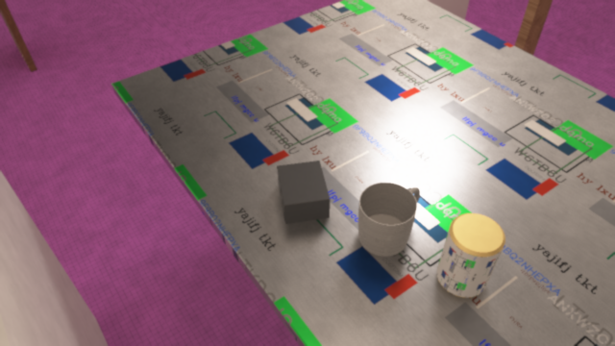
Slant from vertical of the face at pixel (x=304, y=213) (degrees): 0
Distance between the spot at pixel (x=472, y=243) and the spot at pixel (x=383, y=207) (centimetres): 18.8
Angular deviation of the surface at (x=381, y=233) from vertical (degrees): 1
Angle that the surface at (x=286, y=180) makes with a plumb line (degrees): 90
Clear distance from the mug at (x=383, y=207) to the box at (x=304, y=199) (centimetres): 5.1
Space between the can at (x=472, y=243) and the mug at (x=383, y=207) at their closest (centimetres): 5.4
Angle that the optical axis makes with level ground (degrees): 45
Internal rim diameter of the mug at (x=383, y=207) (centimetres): 8.5
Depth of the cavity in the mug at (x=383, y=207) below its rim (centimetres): 7.4
